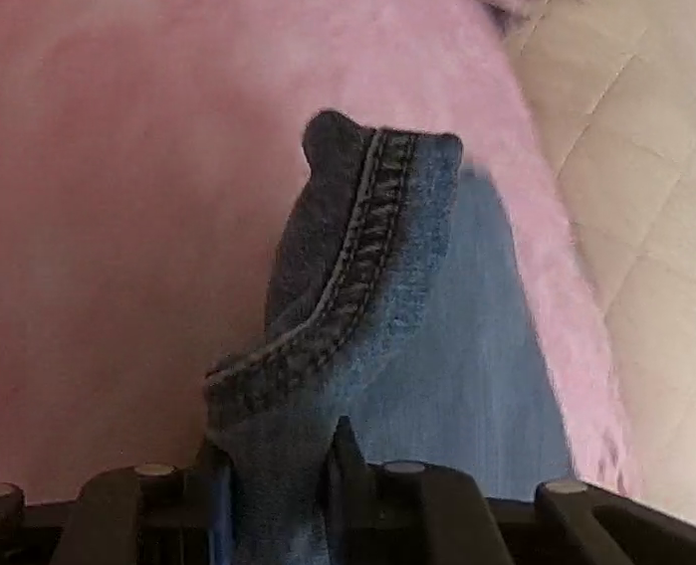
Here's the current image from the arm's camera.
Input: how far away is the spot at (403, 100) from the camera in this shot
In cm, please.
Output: Approx. 59.5cm
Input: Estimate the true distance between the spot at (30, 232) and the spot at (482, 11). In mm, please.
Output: Approx. 1003mm
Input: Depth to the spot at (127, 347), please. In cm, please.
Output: Approx. 22.7cm
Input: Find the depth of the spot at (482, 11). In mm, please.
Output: Approx. 1074mm
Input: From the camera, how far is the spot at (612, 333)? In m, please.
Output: Approx. 1.004m
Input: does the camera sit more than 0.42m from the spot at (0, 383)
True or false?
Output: False
